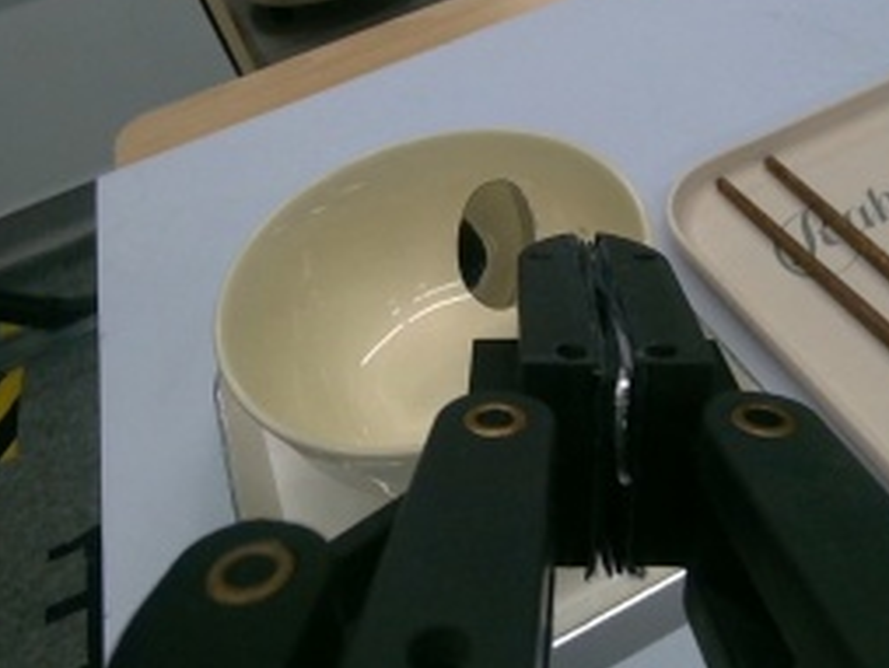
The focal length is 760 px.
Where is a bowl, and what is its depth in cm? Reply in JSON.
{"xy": [362, 316], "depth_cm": 25.5}
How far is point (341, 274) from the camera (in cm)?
25.0
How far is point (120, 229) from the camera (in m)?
0.364
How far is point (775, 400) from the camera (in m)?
0.075
